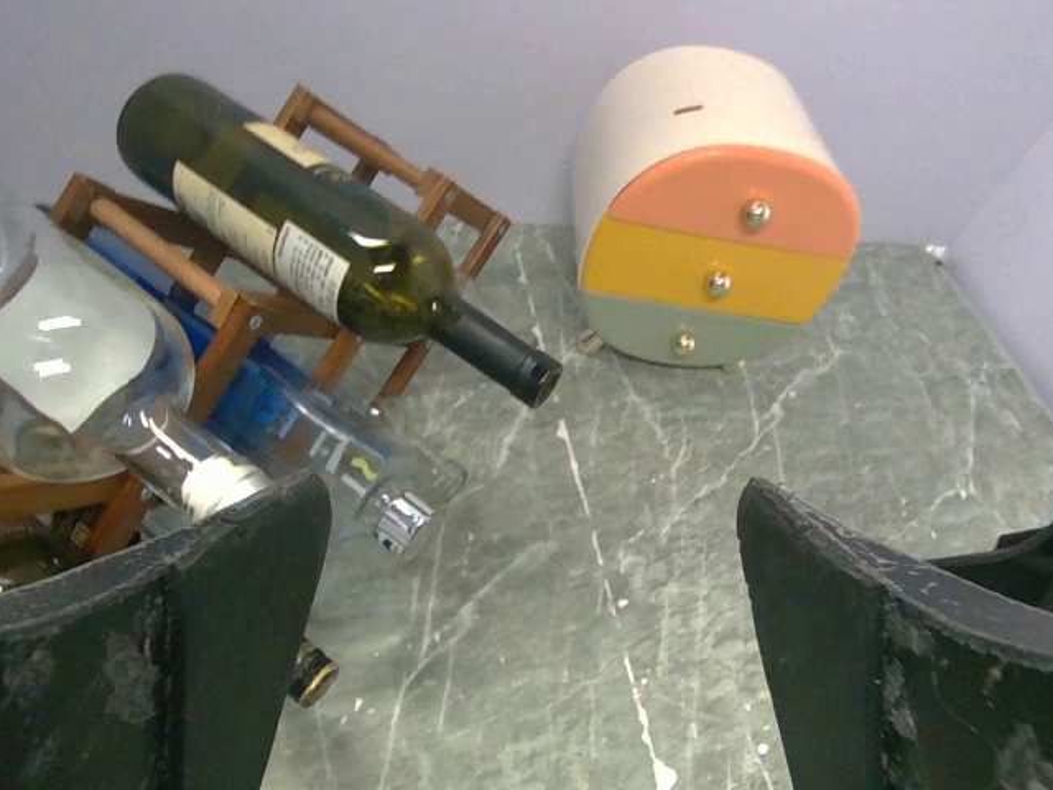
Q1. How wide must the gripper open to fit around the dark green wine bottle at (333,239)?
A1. Close to 0.070 m.

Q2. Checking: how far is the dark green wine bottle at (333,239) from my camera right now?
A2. It's 0.370 m away.

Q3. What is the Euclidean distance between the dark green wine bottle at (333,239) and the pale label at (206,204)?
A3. Roughly 0.089 m in a straight line.

